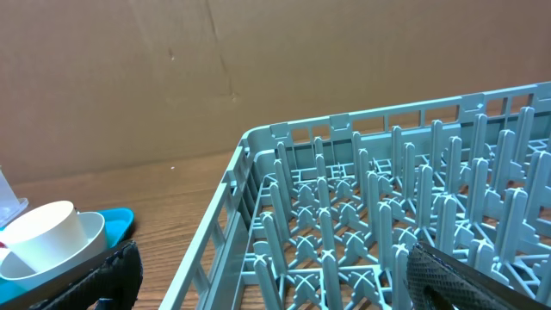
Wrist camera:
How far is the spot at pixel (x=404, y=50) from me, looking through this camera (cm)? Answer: 52.9 centimeters or so.
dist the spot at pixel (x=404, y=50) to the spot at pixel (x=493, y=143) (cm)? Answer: Looks like 23.0 centimeters.
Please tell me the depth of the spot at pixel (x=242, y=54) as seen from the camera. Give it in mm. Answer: Approximately 552 millimeters.
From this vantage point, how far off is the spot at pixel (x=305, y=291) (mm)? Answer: Its depth is about 258 millimeters.
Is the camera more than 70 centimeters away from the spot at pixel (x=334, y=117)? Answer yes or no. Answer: no
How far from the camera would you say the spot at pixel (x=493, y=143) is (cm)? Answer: Depth: 41.5 centimeters.
